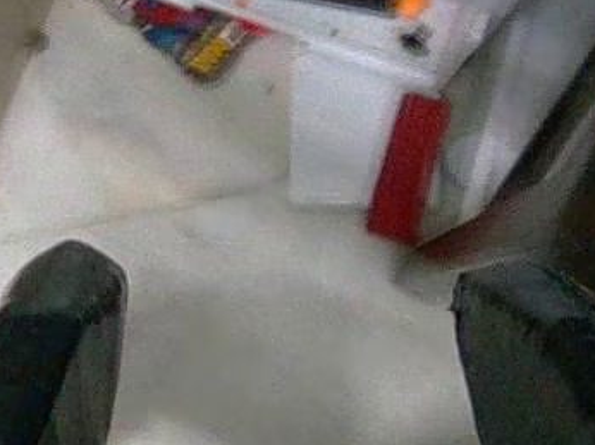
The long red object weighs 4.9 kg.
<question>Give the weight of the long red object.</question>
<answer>4.9 kg</answer>
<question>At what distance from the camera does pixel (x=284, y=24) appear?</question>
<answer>24.8 inches</answer>
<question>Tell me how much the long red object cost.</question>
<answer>I can't tell its price from the photo.</answer>
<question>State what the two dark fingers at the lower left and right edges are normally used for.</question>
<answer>They are normally used for gripping and picking up objects.</answer>
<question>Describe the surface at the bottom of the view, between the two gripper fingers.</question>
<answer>A pale, smooth, off-white surface.</answer>
